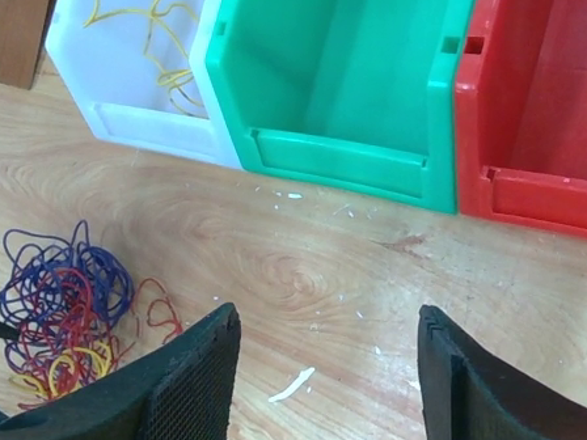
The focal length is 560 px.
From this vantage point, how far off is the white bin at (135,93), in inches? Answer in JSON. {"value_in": 14.9}
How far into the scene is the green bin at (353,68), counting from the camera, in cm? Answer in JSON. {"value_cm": 31.9}
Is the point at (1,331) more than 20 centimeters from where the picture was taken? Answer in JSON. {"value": true}
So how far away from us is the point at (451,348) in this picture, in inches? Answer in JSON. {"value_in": 4.2}
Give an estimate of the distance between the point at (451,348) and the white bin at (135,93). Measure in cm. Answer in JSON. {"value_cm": 32.1}
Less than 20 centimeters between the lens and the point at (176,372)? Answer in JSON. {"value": true}
